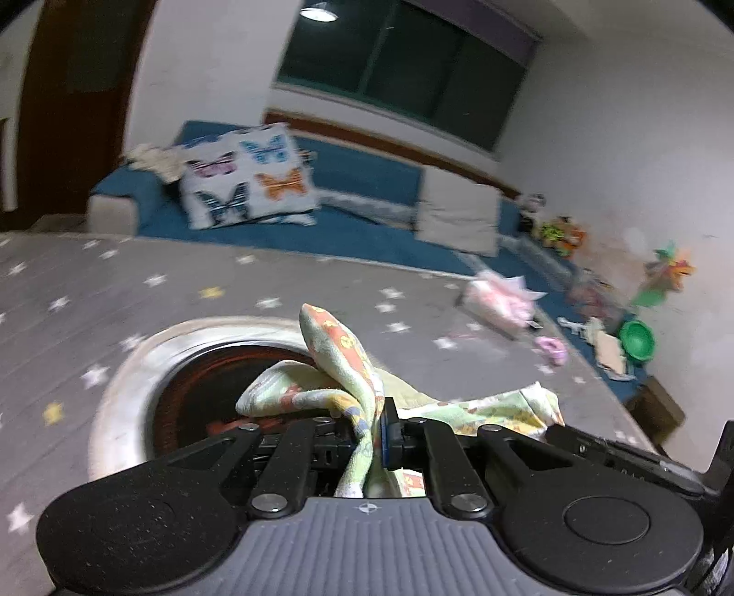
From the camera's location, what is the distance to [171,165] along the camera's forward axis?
1.169 meters

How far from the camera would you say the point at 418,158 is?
220.6 cm

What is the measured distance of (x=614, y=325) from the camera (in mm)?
1550

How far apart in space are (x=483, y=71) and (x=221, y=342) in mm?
3133

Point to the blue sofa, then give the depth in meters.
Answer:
[367, 172], 1.792 meters

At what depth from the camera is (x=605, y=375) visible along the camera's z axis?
1288 mm

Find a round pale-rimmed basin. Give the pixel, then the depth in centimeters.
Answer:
[137, 362], 28.2 centimeters

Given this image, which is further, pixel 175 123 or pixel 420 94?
pixel 420 94

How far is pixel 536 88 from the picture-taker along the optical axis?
222.2 centimetres

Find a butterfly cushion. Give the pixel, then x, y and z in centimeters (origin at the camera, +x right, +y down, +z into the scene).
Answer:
(250, 176), at (-51.2, -62.8, 131.7)

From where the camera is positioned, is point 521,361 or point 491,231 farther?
point 491,231

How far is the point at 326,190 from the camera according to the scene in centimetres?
176.7

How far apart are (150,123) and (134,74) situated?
331 millimetres

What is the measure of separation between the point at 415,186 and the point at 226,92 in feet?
4.047

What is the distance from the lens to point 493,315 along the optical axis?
1.846 feet

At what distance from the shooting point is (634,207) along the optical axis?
1.590m

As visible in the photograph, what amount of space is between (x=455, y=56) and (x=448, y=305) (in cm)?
271.8

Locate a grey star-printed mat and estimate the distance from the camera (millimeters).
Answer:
[137,284], 367 millimeters

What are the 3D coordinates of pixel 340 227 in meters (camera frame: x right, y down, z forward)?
(-0.143, -0.463, 1.626)

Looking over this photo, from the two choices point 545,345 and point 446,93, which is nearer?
point 545,345

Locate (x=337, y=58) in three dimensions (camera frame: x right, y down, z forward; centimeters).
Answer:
(-23.2, -194.6, 195.6)

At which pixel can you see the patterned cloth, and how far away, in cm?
(339, 362), 14.9 cm
